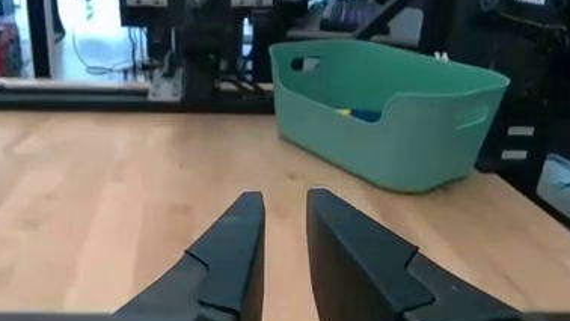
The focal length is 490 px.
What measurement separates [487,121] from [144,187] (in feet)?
1.265

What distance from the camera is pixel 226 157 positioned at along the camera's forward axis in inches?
23.73

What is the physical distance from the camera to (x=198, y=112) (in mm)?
748

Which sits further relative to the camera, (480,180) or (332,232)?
(480,180)

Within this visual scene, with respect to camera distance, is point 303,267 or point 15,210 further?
point 15,210

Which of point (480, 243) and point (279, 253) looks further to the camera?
point (480, 243)

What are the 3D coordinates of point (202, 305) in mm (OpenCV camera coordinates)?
(-10, 18, 61)

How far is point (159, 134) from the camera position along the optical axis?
0.652 metres

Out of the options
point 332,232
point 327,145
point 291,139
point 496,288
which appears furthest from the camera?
point 291,139

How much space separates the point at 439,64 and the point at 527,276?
0.314 meters

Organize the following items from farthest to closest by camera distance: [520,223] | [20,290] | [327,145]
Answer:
[327,145]
[520,223]
[20,290]

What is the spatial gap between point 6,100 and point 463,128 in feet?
2.072

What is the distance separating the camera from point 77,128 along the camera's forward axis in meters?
0.651

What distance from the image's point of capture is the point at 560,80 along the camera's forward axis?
0.823 metres

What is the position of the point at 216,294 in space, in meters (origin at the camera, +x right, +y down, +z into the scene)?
(-0.009, 0.017, 0.064)

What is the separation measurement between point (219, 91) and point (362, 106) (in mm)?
224

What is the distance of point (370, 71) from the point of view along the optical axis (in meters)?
0.736

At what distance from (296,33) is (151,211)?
0.724m

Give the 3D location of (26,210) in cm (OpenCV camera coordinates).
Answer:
(-25.1, 4.8, 45.3)

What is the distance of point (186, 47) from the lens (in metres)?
0.711

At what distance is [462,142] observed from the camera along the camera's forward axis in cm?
54.7

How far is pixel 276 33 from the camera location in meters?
1.067

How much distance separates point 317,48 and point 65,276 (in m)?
0.488
